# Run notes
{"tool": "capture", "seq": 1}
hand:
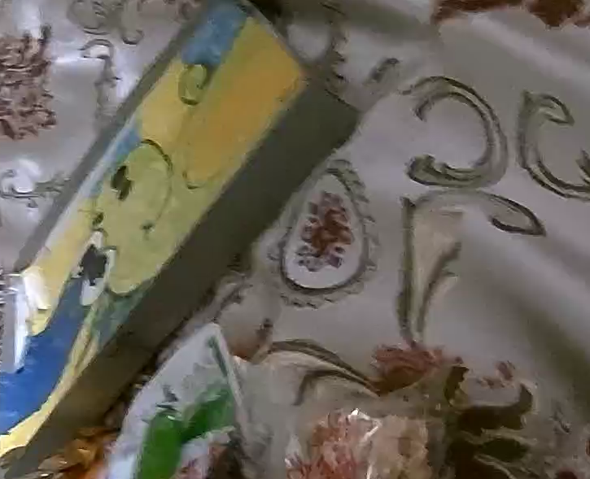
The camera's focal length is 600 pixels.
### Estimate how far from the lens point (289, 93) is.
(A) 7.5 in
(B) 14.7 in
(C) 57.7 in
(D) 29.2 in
(B) 14.7 in

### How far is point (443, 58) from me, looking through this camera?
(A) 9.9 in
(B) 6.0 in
(A) 9.9 in

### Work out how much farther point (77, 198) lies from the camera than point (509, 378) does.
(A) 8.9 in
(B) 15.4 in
(B) 15.4 in

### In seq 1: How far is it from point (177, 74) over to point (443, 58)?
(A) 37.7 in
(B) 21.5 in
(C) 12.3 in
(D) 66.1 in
(C) 12.3 in

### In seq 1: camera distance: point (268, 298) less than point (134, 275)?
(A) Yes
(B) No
(A) Yes

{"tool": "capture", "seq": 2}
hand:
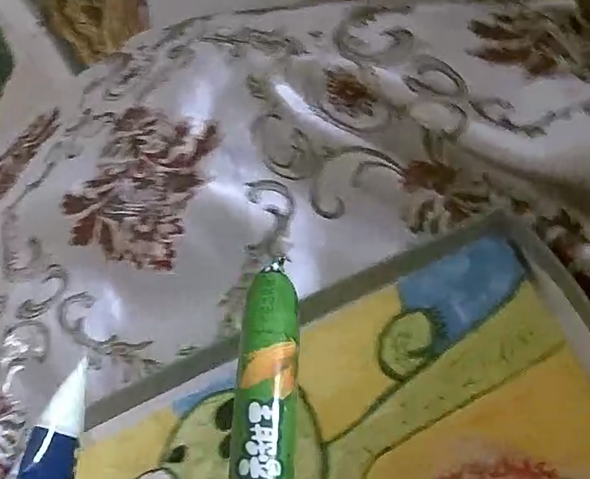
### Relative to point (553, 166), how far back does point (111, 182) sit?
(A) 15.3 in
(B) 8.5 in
(B) 8.5 in

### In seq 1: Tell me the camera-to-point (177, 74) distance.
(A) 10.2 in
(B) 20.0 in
(B) 20.0 in

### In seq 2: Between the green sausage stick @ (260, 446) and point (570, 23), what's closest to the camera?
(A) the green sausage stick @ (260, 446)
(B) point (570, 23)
(A) the green sausage stick @ (260, 446)

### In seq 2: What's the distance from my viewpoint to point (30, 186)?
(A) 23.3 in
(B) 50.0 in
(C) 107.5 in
(A) 23.3 in

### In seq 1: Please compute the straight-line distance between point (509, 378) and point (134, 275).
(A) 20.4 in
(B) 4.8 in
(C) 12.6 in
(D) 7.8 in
(C) 12.6 in

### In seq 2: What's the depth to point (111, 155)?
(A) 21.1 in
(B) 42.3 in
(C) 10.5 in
(A) 21.1 in

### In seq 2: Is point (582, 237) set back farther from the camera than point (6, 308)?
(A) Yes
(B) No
(B) No

